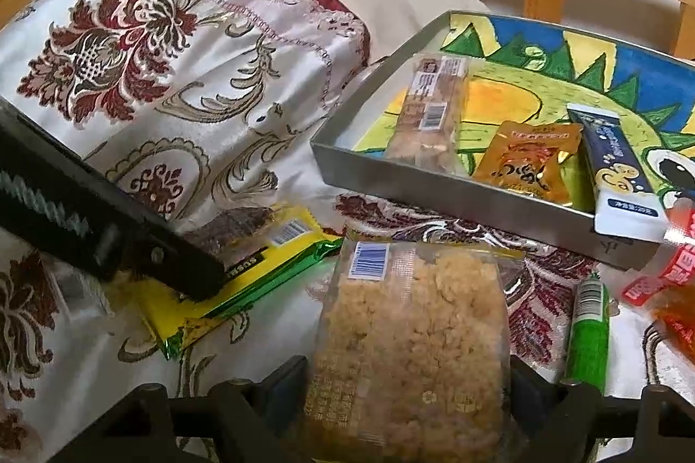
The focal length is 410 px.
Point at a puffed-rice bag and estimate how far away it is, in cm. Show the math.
Pixel: (412, 354)
Edges: (313, 352), (508, 364)
Span in the image = √((508 − 313)² + (364 − 352)²) = 195 px
Physical span ≈ 6.7 cm
Depth = focal length × physical span ÷ span in the image = 410 × 6.7 ÷ 195 = 14.1 cm
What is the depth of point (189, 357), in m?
0.160
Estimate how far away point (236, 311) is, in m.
0.179
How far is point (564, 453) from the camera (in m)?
0.063
